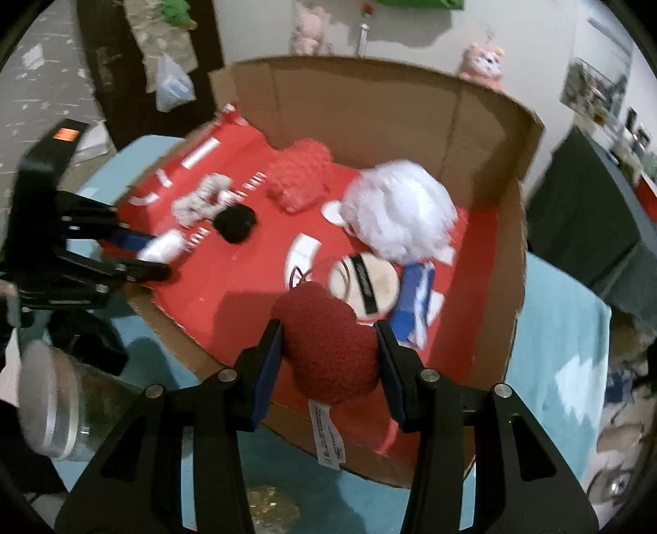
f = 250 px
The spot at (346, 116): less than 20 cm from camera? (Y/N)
N.
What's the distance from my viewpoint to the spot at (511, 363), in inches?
6 in.
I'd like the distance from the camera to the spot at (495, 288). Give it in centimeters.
15 cm.
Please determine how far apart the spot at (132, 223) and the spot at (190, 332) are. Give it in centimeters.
16 cm.
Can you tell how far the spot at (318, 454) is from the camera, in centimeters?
9 cm.
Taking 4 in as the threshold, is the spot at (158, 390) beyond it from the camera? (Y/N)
N.
